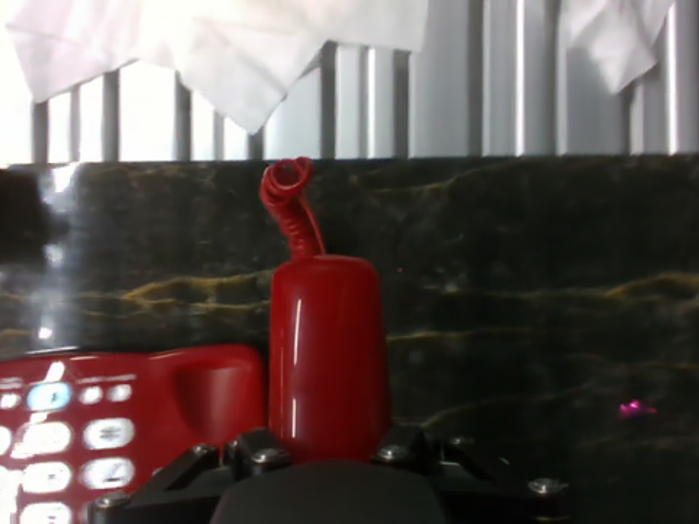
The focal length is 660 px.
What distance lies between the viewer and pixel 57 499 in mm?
313

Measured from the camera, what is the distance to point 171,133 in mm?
356

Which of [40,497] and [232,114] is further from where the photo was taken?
[232,114]

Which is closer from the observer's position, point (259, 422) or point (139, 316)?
point (259, 422)

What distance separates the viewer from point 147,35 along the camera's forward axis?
0.35 m

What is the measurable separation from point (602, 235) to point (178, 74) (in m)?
0.24

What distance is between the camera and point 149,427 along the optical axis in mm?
322

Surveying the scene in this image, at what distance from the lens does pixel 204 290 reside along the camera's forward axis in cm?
35.3

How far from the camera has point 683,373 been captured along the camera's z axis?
344mm

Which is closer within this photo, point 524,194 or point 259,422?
point 259,422

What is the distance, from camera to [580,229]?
34.7 centimetres

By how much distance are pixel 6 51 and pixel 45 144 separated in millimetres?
56

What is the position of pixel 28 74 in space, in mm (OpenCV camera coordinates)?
(-175, -102, 358)

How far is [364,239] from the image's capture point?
351 mm

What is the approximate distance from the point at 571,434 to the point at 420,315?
0.326 ft

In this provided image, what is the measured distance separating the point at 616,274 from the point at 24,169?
32.2 cm

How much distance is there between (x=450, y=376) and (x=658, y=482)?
11.9 cm

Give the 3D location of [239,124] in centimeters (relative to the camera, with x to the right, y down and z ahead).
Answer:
(-5.9, -7.4, 35.4)

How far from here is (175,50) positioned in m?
0.35

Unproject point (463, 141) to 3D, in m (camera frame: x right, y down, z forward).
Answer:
(0.061, -0.064, 0.351)

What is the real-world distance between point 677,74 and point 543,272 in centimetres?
12.5
